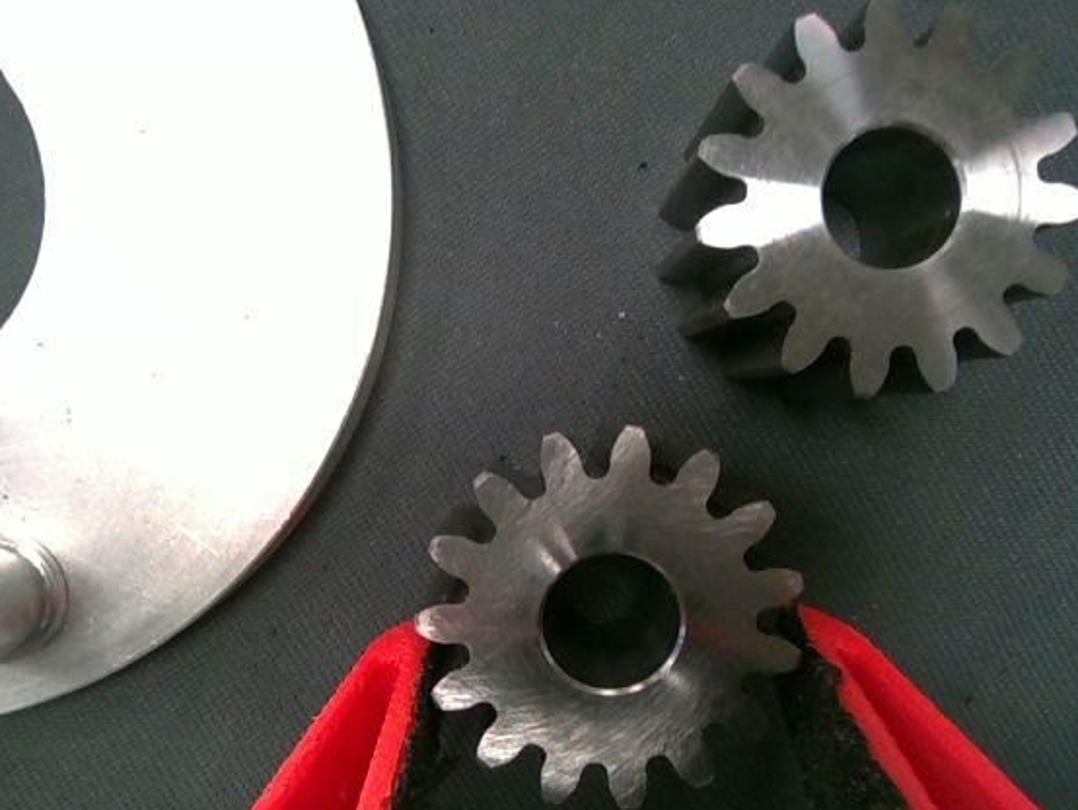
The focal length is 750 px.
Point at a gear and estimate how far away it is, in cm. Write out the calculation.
Location: (588, 719)
Opposite edges: (479, 756), (707, 510)
Span in the image = √((707 - 479)² + (756 - 510)²) = 335 px
Physical span ≈ 3.6 cm
Distance = focal length × physical span / span in the image = 750 × 3.6 / 335 = 8.1 cm
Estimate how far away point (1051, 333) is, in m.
0.10
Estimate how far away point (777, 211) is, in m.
0.08
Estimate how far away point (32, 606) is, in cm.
9.2
